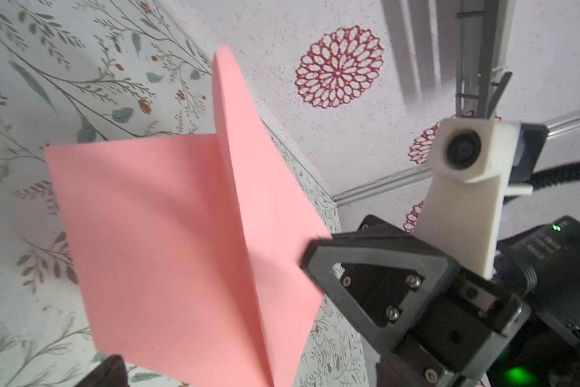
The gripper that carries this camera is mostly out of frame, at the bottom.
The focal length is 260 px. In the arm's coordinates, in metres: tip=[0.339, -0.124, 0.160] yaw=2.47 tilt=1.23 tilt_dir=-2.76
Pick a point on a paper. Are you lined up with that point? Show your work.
Paper: at (199, 312)
Where the gripper would land, going straight down: (59, 372)
Error right in the picture ≈ 0.014 m
Error up in the picture ≈ 0.025 m
Picture right, in the arm's axes = (cos(yaw), sin(yaw)) = (cos(2.47), sin(2.47)) = (-0.783, 0.622)
Picture up, in the arm's axes = (-sin(yaw), cos(yaw)) = (-0.622, -0.783)
Move = error right * picture right + error up * picture up = 0.014 * (-0.783, 0.622) + 0.025 * (-0.622, -0.783) = (-0.027, -0.011) m
Goal = tip + move = (0.339, -0.124) + (-0.027, -0.011) = (0.312, -0.135) m
Distance to move = sqrt((-0.027)^2 + (-0.011)^2) = 0.029 m
Lined up (within 0.02 m)? 0.029 >= 0.02, so no
